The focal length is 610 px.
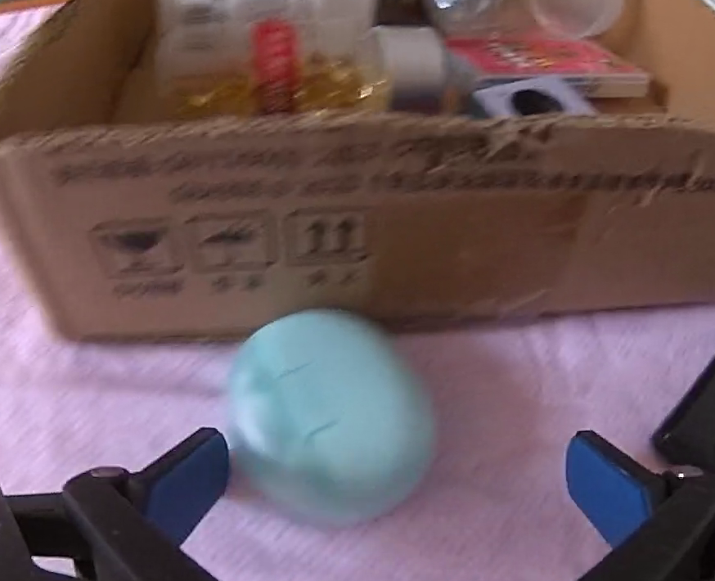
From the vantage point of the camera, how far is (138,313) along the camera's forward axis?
0.161 m

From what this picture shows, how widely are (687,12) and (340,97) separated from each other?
164 mm

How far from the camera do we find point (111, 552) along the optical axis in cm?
7.1

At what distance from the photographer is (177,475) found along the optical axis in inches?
4.53

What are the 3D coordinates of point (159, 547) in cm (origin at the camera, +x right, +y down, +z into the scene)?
(-2.7, 3.4, 7.3)

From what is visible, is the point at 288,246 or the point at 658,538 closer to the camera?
the point at 658,538

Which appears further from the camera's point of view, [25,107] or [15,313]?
[15,313]

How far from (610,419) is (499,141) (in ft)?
0.307

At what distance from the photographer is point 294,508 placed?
0.446 feet

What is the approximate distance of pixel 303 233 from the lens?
14.5cm

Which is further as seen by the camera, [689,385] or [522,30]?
[522,30]

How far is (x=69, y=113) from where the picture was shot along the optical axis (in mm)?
174

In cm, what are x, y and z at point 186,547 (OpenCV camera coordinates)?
(-4.4, 6.4, 14.0)

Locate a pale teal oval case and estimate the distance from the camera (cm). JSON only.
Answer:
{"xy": [333, 414], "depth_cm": 13.5}

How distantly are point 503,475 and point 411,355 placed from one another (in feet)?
0.148

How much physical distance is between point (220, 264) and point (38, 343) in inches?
2.88

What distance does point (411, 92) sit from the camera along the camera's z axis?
0.184 metres

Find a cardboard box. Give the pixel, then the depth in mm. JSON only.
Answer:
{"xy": [488, 234], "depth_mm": 152}

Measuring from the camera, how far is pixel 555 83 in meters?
0.168
